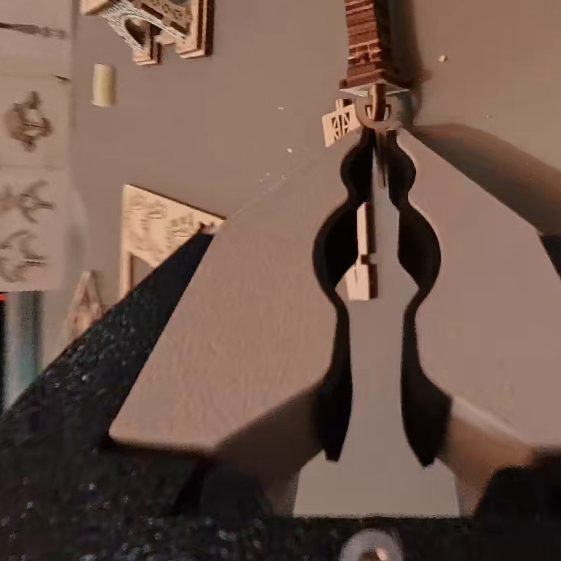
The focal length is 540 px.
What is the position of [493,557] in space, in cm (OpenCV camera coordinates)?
(2.1, 2.5, 5.3)

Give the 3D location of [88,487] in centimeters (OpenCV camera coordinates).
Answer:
(-1.9, 2.1, 6.9)

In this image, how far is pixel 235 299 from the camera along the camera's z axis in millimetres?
88

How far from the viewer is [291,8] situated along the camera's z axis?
0.182 m

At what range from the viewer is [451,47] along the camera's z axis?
0.414 feet

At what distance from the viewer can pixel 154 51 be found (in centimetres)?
28.0

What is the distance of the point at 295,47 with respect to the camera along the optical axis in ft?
0.599

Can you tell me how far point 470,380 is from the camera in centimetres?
7.1

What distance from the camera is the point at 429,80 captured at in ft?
0.439

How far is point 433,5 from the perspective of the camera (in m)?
0.129

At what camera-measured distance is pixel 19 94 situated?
1.362 ft

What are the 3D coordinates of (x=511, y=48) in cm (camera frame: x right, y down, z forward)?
(5.4, -5.4, 11.2)
